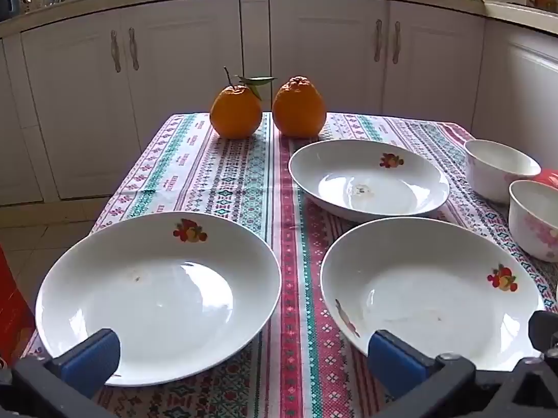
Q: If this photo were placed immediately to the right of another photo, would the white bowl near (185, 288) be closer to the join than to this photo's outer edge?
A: yes
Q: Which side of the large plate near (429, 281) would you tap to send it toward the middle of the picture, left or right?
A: right
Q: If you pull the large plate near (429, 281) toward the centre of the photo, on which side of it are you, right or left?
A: left
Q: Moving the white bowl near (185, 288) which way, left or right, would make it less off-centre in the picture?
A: right
